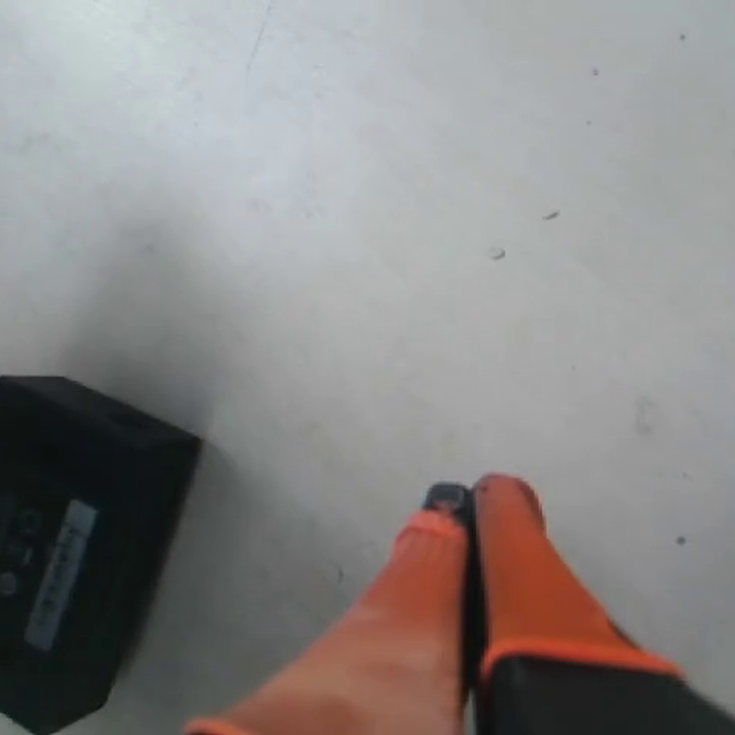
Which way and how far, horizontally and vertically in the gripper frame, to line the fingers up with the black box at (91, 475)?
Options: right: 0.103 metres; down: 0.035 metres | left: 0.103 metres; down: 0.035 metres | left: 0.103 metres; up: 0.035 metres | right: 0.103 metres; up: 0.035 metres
left: 0.103 metres; down: 0.035 metres
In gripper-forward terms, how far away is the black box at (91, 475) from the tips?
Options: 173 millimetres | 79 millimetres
79 millimetres
